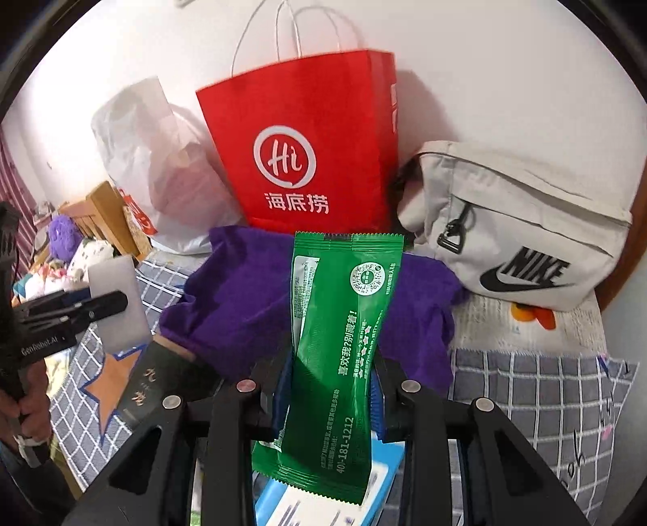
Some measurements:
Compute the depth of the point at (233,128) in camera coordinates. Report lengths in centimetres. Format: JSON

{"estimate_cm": 25.6}

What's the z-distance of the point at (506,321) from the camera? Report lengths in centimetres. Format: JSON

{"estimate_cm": 25.9}

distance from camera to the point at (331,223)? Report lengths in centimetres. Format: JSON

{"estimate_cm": 32.2}

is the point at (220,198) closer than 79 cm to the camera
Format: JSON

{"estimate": true}

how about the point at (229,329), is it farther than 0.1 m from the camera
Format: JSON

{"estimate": true}

